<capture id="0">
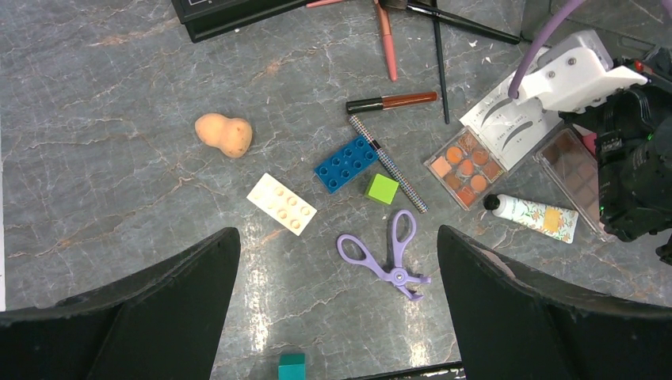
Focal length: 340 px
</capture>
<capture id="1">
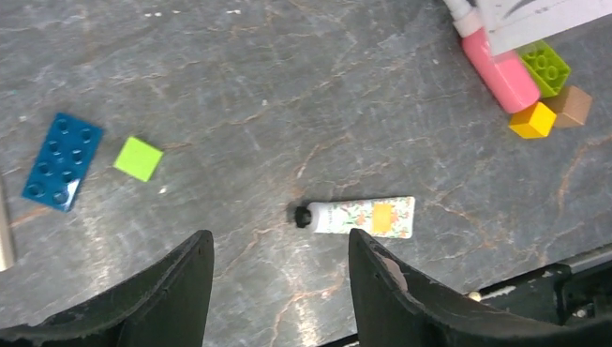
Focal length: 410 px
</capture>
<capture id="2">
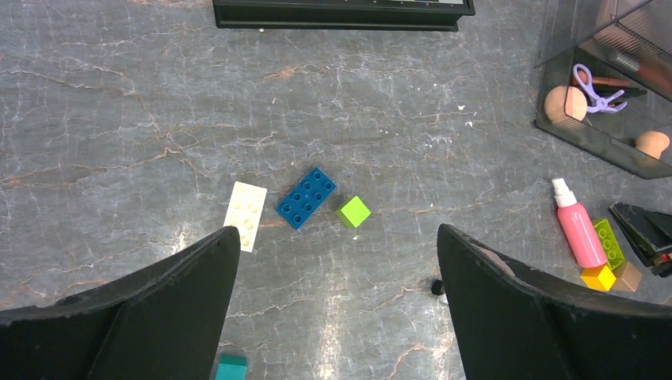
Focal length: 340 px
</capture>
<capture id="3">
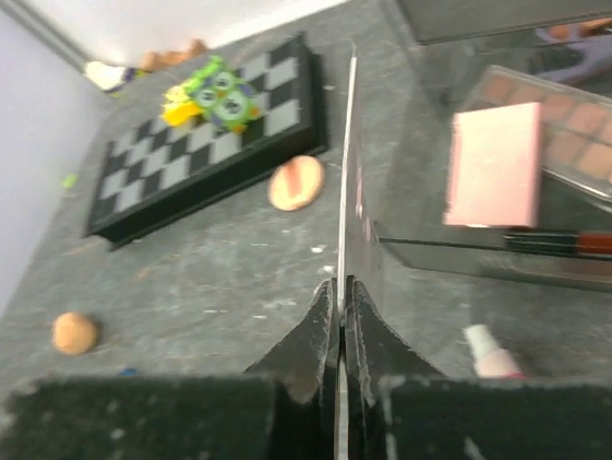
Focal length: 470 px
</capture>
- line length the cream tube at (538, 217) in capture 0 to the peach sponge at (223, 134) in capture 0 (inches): 13.3
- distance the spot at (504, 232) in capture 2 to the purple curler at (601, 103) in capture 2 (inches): 10.1
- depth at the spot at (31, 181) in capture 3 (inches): 31.3
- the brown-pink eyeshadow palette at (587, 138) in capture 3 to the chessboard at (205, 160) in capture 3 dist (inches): 14.5
